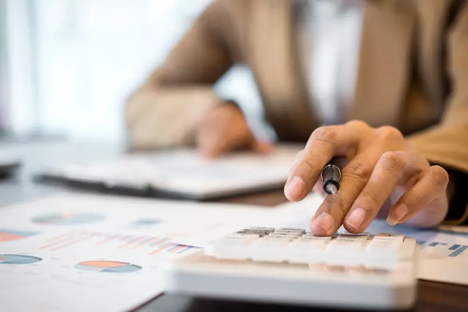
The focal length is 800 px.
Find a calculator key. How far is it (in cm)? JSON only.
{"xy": [230, 248], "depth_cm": 40.2}
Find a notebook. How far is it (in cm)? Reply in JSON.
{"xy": [180, 173], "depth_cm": 76.0}
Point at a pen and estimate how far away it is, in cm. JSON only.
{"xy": [331, 177], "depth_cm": 48.1}
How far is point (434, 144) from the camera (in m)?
0.596
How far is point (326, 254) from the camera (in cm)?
39.8
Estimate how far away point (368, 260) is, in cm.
39.0
